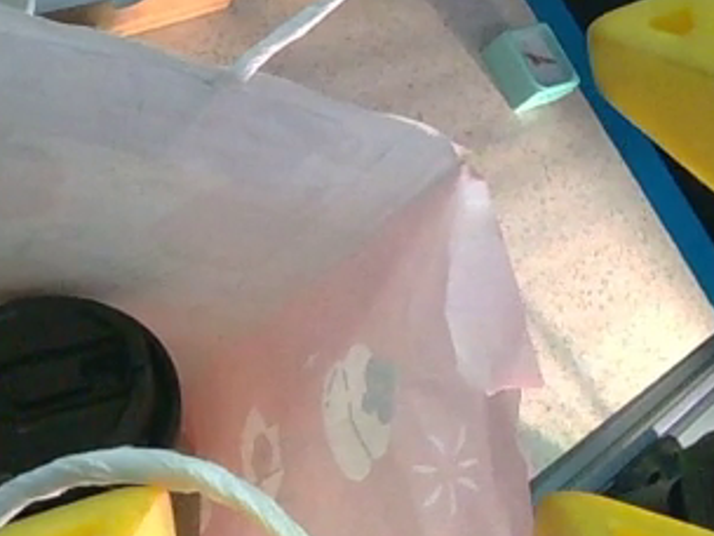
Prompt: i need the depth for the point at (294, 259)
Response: 0.303 meters.

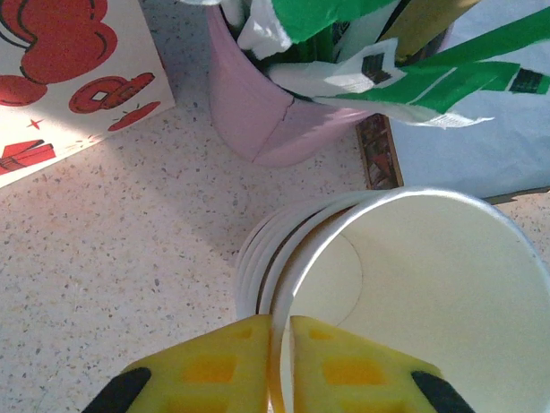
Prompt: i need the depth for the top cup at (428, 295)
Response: 0.144 meters.

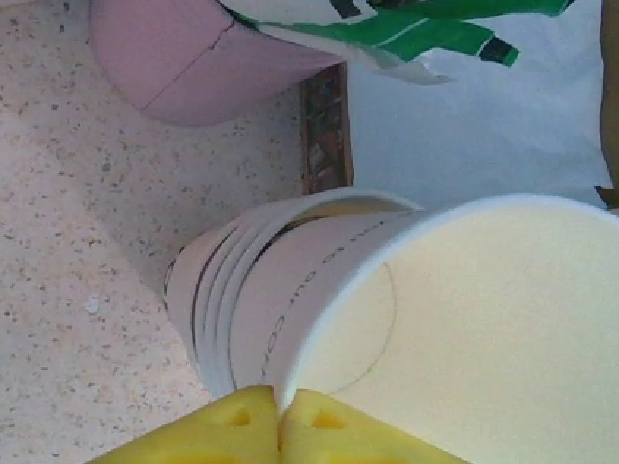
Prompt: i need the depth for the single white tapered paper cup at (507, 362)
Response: 0.146 meters.

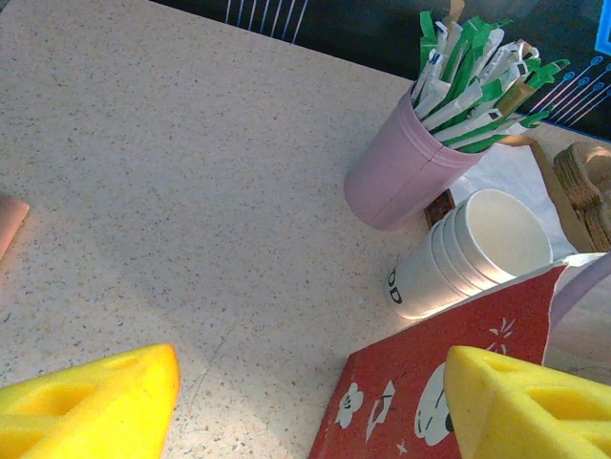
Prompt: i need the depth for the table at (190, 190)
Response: 0.414 meters.

